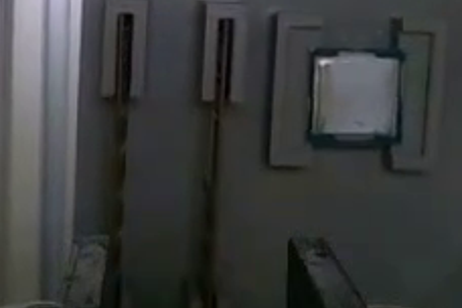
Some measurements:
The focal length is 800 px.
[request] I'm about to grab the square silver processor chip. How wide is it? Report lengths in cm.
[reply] To grasp the square silver processor chip, the gripper must open about 3.2cm.
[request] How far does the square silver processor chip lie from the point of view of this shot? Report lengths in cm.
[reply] Along the camera's viewing axis, the square silver processor chip is 29.9cm out.
